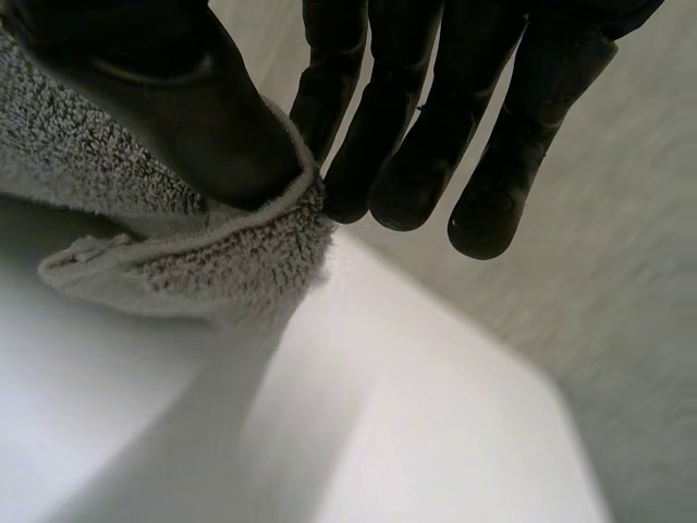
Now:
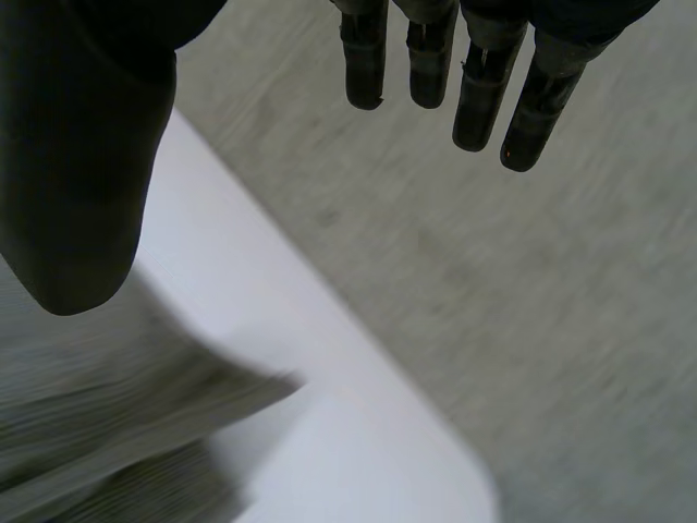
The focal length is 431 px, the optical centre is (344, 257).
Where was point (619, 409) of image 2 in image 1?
[654, 290]
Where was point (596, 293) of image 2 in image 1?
[611, 190]
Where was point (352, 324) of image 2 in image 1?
[393, 274]
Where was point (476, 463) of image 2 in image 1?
[535, 372]
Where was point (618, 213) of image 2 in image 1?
[615, 111]
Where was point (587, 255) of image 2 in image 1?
[596, 157]
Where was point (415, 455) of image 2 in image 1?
[482, 372]
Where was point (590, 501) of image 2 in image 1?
[645, 380]
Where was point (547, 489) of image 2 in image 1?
[604, 379]
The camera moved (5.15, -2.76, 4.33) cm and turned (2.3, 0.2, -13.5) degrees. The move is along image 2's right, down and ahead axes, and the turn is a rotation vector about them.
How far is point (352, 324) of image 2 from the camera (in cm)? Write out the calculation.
In image 1: (393, 274)
Lens distortion: small
Corrected for the turn = (393, 274) rotated by (-2.3, -0.2, 13.5) degrees = (384, 302)
Disparity in x = 384 − 352 = 32 px
Pixels from centre = 384 − 344 = 40 px
Depth = (focal length × move right − pixels from centre × move ahead) ÷ disparity = (431 × 5.15 − 40 × 4.33) ÷ 32 = (2219.65 − 173.2) ÷ 32 = 2046.45 ÷ 32 = 64.0 cm
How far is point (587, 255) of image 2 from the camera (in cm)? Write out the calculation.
In image 1: (596, 157)
Lens distortion: small
Corrected for the turn = (596, 157) rotated by (-2.3, -0.2, 13.5) degrees = (607, 236)
Disparity in x = 607 − 587 = 20 px
Pixels from centre = 607 − 344 = 263 px
Depth = (focal length × move right − pixels from centre × move ahead) ÷ disparity = (431 × 5.15 − 263 × 4.33) ÷ 20 = (2219.65 − 1138.79) ÷ 20 = 1080.86 ÷ 20 = 54.0 cm
